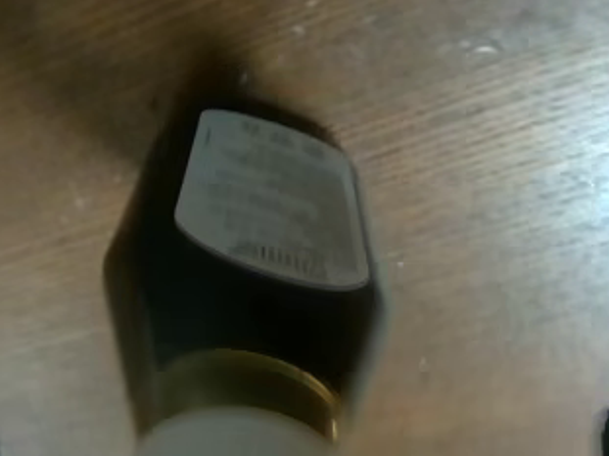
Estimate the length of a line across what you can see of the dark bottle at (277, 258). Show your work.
Real size ≈ 4.6 cm
Edges: (108, 255), (373, 261)
Size in the image = sqrt((373 - 108)^2 + (261 - 255)^2) = 265 px
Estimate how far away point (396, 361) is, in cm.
19.8
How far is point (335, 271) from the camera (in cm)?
10.5
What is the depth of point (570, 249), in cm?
17.5
